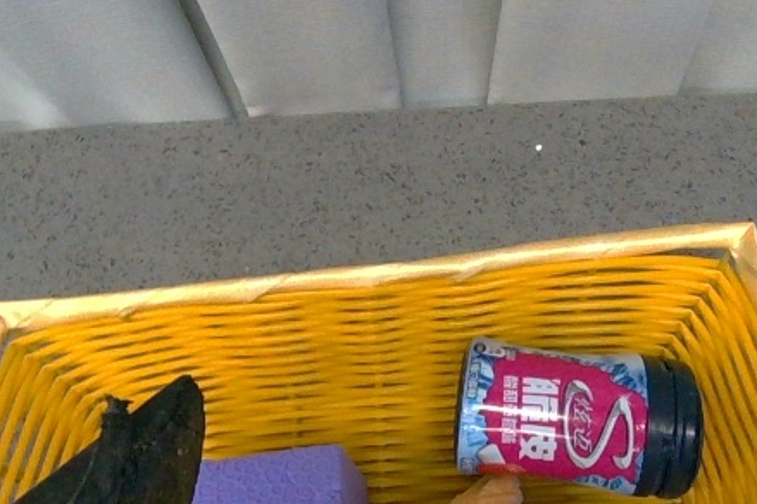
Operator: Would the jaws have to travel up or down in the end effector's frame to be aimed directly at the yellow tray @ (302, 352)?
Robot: down
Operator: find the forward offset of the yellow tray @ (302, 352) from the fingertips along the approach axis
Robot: roughly 13.3 cm
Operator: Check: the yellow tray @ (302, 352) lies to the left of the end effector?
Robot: yes
